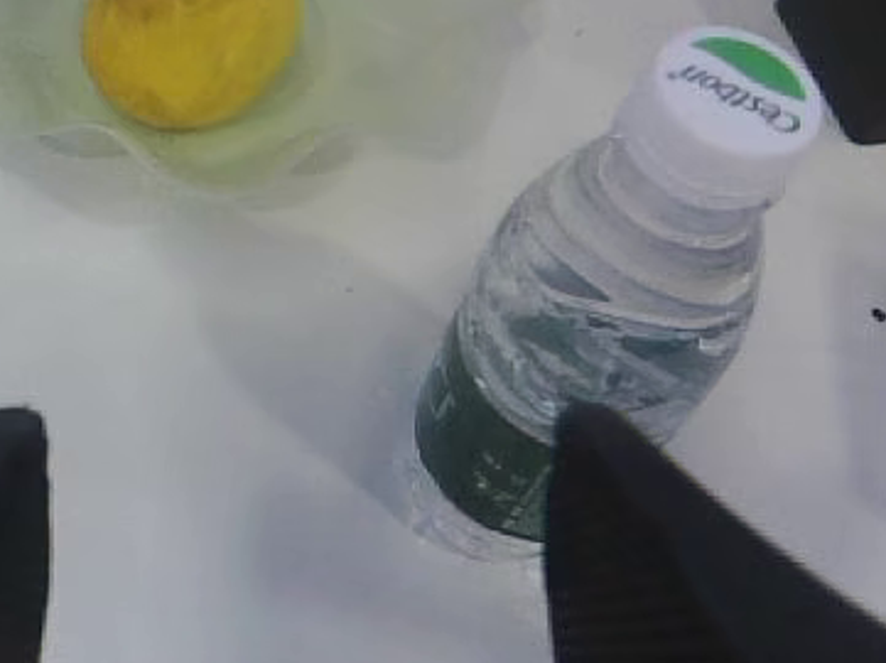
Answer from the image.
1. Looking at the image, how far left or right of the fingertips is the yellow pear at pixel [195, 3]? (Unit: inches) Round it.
1 inch to the left
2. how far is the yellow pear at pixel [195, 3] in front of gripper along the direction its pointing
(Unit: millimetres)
263 millimetres
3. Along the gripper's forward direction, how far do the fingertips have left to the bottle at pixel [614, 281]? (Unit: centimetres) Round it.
12 centimetres
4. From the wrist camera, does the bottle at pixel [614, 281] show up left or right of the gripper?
Right
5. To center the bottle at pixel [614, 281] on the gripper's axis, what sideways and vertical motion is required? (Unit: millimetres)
Right 65 millimetres, then down 31 millimetres
